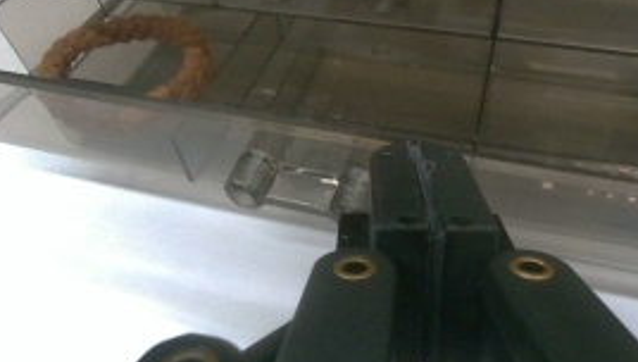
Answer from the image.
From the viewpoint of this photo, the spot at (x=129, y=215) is nineteen centimetres away.
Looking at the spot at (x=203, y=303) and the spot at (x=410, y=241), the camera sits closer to the spot at (x=410, y=241).
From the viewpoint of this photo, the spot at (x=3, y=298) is seventeen centimetres away.
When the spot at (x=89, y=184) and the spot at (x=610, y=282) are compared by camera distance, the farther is the spot at (x=89, y=184).
